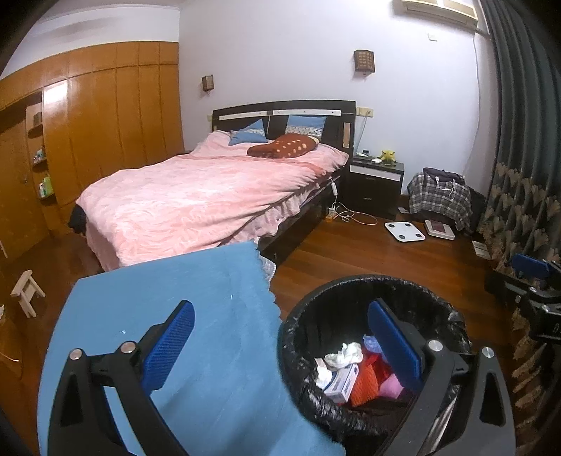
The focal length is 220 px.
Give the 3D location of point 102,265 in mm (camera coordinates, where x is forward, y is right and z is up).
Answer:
(1041, -1162, -226)

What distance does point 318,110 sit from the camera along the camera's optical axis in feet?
6.440

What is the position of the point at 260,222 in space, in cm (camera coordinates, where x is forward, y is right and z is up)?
(103.4, -9.8, 2.7)

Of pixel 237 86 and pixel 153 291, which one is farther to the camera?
pixel 237 86

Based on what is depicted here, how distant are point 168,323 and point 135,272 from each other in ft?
1.724

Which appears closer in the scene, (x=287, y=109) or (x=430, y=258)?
(x=430, y=258)

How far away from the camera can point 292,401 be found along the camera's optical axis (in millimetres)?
229

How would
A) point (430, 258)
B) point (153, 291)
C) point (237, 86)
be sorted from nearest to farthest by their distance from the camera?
1. point (153, 291)
2. point (430, 258)
3. point (237, 86)

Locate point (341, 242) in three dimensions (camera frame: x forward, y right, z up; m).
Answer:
(1.488, 0.432, -0.098)

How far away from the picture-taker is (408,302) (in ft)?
1.280

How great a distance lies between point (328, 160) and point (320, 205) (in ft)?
1.263

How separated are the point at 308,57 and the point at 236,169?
5.361 ft

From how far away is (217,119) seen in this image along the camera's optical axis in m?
2.653

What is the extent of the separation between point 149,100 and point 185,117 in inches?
28.29

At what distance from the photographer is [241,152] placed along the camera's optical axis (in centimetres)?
194.5

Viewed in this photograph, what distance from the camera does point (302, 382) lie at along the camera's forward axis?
0.758 feet

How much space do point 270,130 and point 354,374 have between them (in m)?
2.401

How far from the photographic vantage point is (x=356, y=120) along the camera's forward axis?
186.6 cm

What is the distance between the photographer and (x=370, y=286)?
0.425 meters

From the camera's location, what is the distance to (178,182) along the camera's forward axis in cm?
114.6

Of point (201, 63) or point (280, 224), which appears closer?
point (280, 224)

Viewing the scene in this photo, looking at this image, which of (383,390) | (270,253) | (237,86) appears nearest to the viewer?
(383,390)

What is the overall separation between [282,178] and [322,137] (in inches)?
44.01
